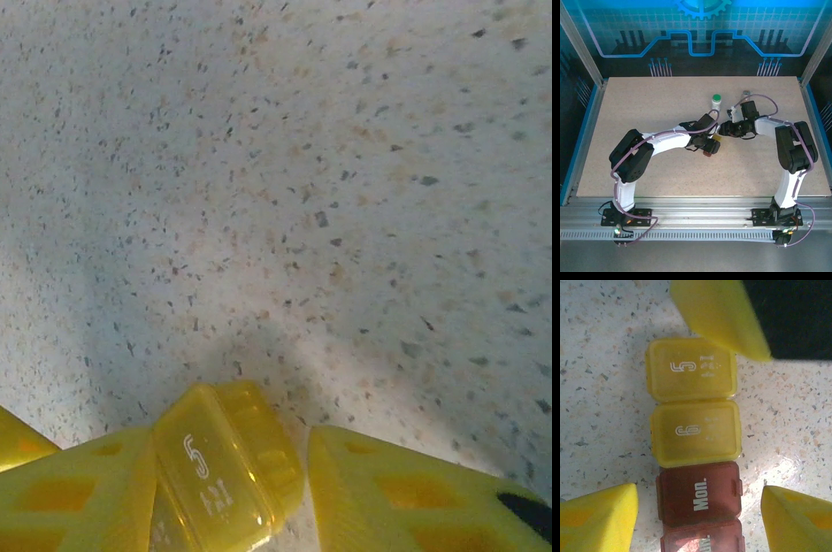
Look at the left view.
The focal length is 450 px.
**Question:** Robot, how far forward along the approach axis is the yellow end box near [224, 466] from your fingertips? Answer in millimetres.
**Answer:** 12 millimetres.

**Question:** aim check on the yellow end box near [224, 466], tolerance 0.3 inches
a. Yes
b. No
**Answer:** b

